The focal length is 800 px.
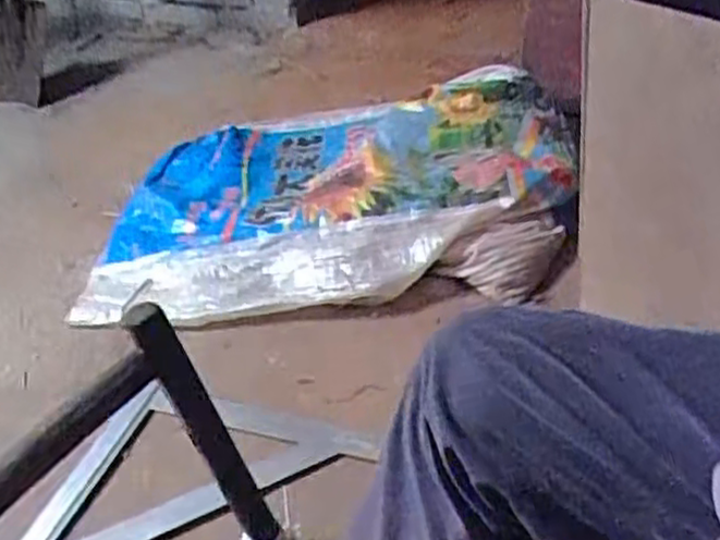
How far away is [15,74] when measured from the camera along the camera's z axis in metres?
1.99

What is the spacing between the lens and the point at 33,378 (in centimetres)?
123.1

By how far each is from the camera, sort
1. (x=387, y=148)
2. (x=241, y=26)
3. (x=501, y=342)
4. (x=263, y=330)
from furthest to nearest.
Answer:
1. (x=241, y=26)
2. (x=387, y=148)
3. (x=263, y=330)
4. (x=501, y=342)

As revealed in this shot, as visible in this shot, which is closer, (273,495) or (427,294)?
(273,495)

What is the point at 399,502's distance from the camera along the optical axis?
602 millimetres

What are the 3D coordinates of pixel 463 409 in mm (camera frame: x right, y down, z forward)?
(66, 89, 508)

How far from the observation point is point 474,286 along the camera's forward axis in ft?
4.05

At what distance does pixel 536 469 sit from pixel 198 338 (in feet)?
2.63

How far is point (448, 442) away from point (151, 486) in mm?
677

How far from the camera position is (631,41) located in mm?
835

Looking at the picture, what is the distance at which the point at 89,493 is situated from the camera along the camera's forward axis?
3.374ft

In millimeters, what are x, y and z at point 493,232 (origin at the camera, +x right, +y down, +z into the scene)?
(204, -57, 1209)

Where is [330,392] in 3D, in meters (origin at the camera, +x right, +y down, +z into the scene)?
(-0.041, 0.172, 1.121)

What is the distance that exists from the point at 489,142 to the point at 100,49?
1170 millimetres

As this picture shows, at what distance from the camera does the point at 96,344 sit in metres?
1.29

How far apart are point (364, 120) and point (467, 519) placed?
1060 mm

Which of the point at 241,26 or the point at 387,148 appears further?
the point at 241,26

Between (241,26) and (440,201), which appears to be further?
(241,26)

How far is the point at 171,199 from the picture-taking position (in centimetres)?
148.0

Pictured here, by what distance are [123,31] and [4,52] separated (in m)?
0.28

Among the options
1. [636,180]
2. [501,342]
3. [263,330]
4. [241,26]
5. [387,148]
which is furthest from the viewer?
[241,26]

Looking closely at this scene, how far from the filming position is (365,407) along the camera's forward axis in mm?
1103

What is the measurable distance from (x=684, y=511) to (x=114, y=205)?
1.26 m
